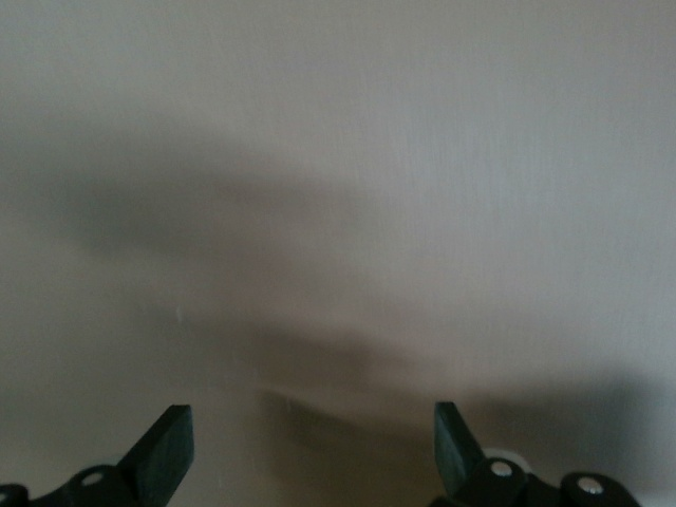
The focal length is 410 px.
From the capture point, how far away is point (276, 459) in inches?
7.57

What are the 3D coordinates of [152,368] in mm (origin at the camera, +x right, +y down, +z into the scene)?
(-83, 49, 180)

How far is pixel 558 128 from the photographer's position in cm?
16.4

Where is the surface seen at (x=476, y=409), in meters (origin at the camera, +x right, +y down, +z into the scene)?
(0.063, 0.071, 0.190)

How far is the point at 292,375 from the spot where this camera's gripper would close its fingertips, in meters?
0.024

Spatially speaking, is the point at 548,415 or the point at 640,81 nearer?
the point at 640,81

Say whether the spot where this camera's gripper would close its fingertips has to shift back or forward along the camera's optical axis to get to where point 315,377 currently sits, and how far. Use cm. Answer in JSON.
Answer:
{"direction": "forward", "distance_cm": 2.0}

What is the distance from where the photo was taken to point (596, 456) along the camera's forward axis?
7.82 inches

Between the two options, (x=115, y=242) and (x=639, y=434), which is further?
(x=639, y=434)

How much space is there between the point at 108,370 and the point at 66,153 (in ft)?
0.304

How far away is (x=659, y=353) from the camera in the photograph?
0.188m

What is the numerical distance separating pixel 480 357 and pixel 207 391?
0.124 metres

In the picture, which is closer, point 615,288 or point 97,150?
point 97,150

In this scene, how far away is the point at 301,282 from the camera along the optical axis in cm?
17.4

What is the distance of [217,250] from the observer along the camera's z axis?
170 millimetres

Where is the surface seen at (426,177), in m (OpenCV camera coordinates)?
(0.035, -0.033, 0.167)

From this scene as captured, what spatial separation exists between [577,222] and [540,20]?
8.2 cm

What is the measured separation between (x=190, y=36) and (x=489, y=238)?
0.142 m

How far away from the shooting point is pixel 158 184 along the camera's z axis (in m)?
0.163

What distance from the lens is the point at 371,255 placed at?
17.3 centimetres

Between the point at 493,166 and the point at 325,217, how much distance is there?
72mm

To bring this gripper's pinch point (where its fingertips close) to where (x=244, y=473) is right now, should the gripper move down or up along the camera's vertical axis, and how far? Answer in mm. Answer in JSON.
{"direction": "down", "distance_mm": 40}

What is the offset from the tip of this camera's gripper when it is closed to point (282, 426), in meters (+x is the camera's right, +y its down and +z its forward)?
(-0.017, 0.015, 0.024)

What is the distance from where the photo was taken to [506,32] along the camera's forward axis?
0.156 m
